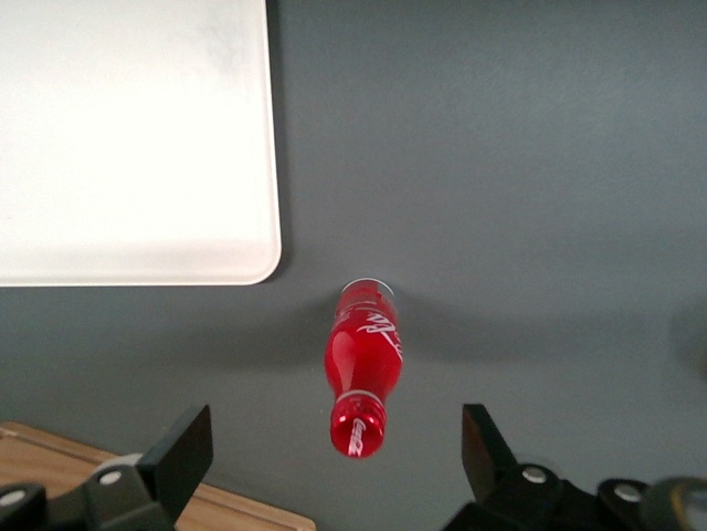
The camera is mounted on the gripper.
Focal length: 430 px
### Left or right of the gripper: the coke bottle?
right

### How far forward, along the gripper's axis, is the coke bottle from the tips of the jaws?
9.0cm

